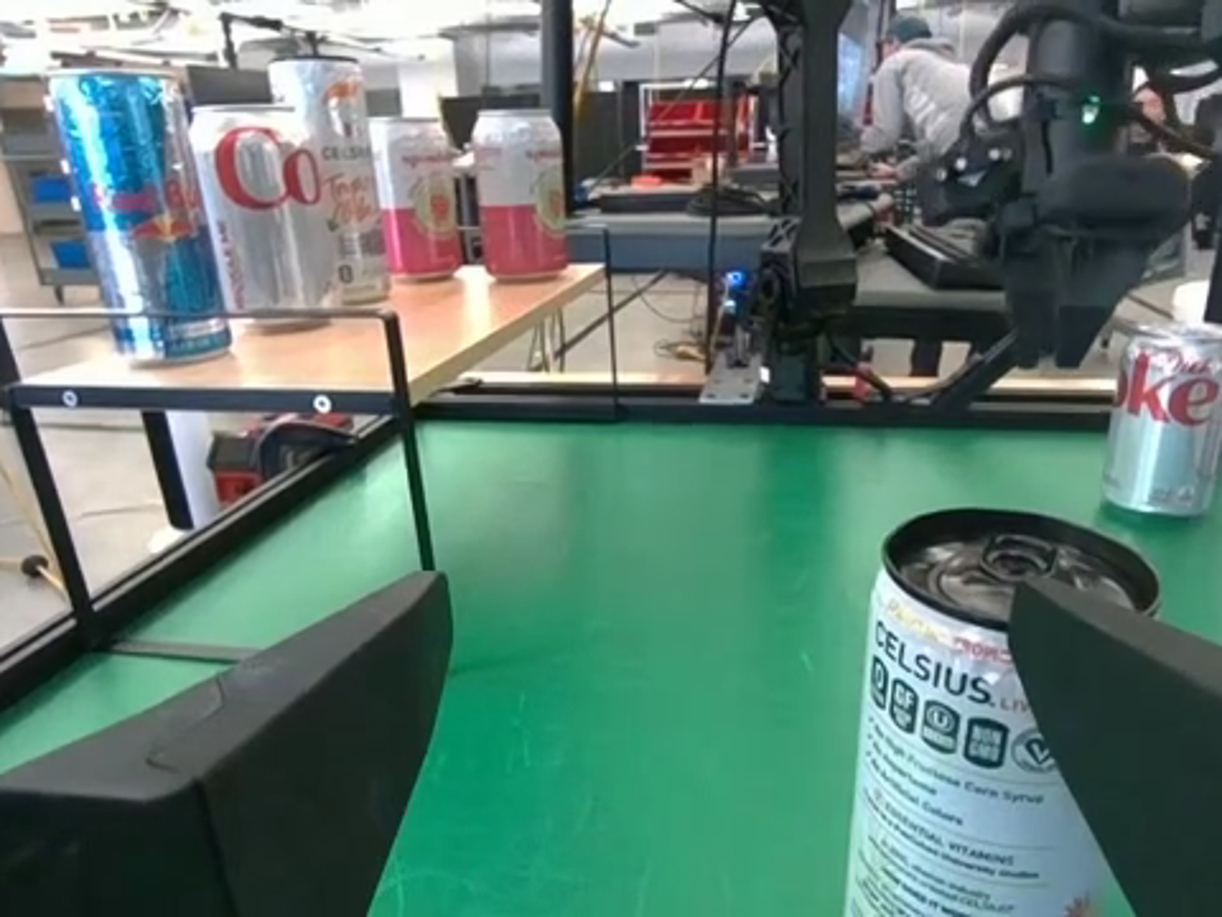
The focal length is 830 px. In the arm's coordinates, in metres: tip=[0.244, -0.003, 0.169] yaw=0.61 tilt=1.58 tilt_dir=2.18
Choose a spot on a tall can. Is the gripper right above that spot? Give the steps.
Tall can: pixel (118, 105)
Where the gripper would land: below the image
Offset right in the image: about -0.252 m
Offset up in the image: about 0.299 m
Image right, in the arm's axes = (cos(yaw), sin(yaw)) = (cos(0.61), sin(0.61)) = (0.820, 0.573)
Image up, in the arm's axes = (-sin(yaw), cos(yaw)) = (-0.573, 0.820)
Move = offset right * image right + offset up * image up = -0.252 * (0.820, 0.573) + 0.299 * (-0.573, 0.820) = (-0.378, 0.101) m
Goal = tip + move = (0.244, -0.003) + (-0.378, 0.101) = (-0.134, 0.098) m
Distance to move = sqrt((-0.378)^2 + 0.101^2) = 0.391 m
Lined up (within 0.02 m)? 0.391 >= 0.02, so no
